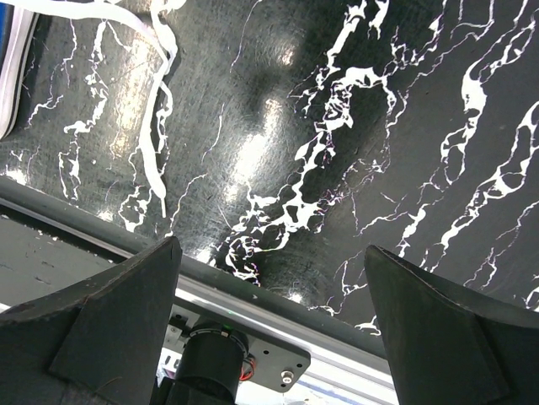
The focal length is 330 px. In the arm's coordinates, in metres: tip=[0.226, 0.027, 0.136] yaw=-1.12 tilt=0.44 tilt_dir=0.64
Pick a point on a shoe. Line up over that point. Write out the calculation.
Shoe: at (18, 21)
Where the gripper would land: (284, 162)
Gap right in the image ≈ -0.178 m
Gap up in the image ≈ 0.101 m
Image right, in the arm's axes = (cos(yaw), sin(yaw)) = (cos(-1.12), sin(-1.12)) = (0.436, -0.900)
Image up, in the arm's axes = (-sin(yaw), cos(yaw)) = (0.900, 0.436)
Move = gap right * image right + gap up * image up = -0.178 * (0.436, -0.900) + 0.101 * (0.900, 0.436) = (0.013, 0.204) m
Goal = tip + move = (0.226, 0.027) + (0.013, 0.204) = (0.239, 0.231) m
Length of the move = sqrt(0.013^2 + 0.204^2) = 0.204 m
Already lined up (within 0.02 m)? 0.204 >= 0.02, so no
